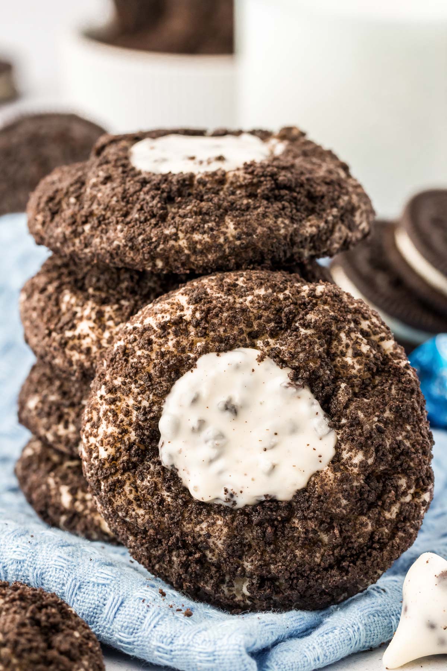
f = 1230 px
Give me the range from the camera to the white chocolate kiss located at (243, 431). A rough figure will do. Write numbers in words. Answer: twenty-three centimetres
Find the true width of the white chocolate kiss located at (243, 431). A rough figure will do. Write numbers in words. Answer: three centimetres
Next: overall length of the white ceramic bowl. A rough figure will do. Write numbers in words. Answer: eight centimetres
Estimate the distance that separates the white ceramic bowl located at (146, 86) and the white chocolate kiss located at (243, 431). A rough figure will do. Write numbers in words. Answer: thirty-three centimetres
